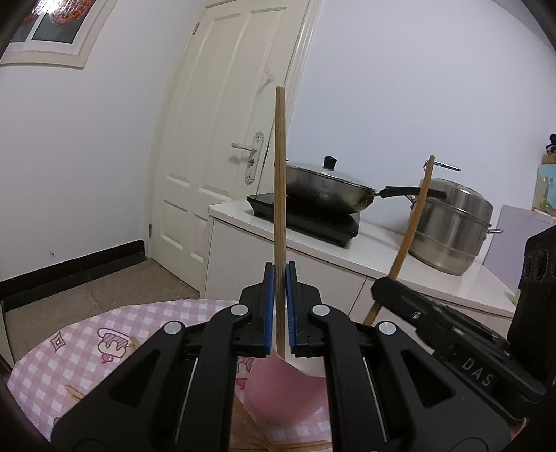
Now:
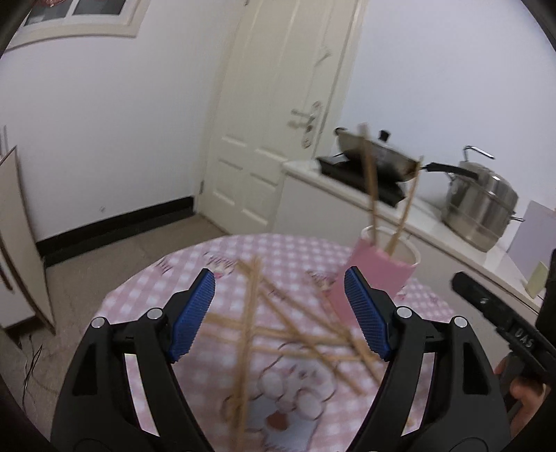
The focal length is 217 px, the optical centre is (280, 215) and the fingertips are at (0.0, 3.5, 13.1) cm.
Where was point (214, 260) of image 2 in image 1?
[107, 339]
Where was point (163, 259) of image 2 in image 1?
[59, 333]
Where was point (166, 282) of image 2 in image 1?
[58, 361]
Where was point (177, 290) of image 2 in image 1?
[66, 373]
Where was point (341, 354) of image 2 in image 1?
out of view
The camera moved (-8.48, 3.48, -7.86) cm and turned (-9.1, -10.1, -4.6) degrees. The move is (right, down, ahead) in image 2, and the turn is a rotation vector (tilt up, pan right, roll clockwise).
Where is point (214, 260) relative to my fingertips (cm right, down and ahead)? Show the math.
Same point in image 1: (107, 339)
Lens distortion: too large to triangulate
Depth by eye ≈ 28.6 cm
Right of the camera ≈ -9.1 cm
Down from the camera ≈ 6.3 cm
From the fingertips = (right, down, depth) - fingertips = (-9.1, 6.3, 28.6) - (0.0, 3.5, 13.1) = (-9.1, 2.8, 15.5) cm
Would closing now pinch that exact spot? no
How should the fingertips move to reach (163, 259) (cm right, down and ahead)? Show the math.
Same point in image 1: (59, 333)
Lens distortion: too large to triangulate
Depth by eye ≈ 25.4 cm
Right of the camera ≈ -15.6 cm
Down from the camera ≈ 5.9 cm
From the fingertips = (right, down, depth) - fingertips = (-15.6, 5.9, 25.4) - (0.0, 3.5, 13.1) = (-15.6, 2.4, 12.3) cm
Would closing now pinch that exact spot? no
